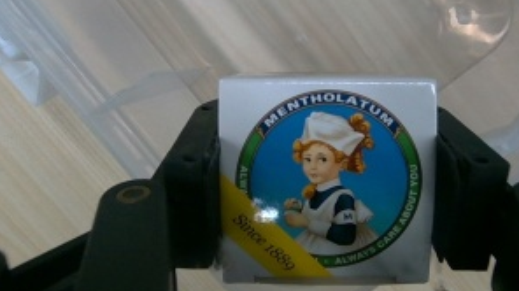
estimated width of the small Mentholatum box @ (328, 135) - 4.5 centimeters
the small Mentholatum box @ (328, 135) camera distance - 8.0 centimeters
